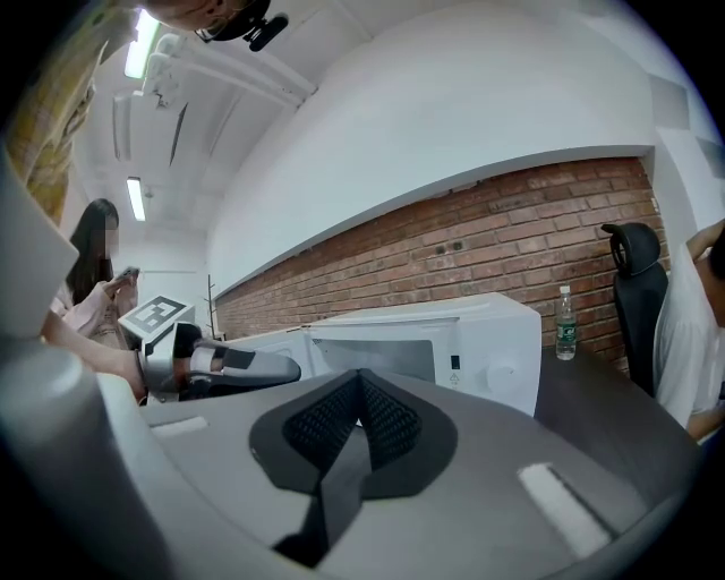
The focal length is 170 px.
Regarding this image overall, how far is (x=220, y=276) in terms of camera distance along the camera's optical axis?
2237mm

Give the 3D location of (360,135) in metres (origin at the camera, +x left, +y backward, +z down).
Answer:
(0.010, -0.690, -0.763)

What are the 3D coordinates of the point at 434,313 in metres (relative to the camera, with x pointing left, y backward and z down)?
(-0.115, -0.262, 0.041)

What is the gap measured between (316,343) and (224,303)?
3.214 metres

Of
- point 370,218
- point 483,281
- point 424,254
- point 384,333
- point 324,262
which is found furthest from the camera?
point 324,262

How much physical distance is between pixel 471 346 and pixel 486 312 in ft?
0.166

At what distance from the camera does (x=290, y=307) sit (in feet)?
4.182

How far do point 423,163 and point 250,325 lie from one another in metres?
2.228

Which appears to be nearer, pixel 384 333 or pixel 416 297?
pixel 384 333

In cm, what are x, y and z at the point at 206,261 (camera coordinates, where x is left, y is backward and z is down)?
(358.1, -310.6, -61.1)

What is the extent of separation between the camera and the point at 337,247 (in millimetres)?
971

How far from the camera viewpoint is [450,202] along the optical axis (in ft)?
2.018

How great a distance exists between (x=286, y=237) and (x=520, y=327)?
1.197 meters

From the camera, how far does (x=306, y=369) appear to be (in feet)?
1.211

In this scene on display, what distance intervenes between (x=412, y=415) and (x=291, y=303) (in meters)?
1.336

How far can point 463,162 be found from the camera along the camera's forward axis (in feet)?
1.519

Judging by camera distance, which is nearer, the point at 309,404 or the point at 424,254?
the point at 309,404

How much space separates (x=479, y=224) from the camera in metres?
0.561

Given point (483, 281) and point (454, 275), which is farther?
point (454, 275)

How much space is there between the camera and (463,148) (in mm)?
455

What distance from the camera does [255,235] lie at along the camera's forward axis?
4.435 ft

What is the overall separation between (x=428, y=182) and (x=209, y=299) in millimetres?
3178

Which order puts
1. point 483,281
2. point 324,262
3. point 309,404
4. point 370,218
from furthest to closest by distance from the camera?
1. point 324,262
2. point 370,218
3. point 483,281
4. point 309,404
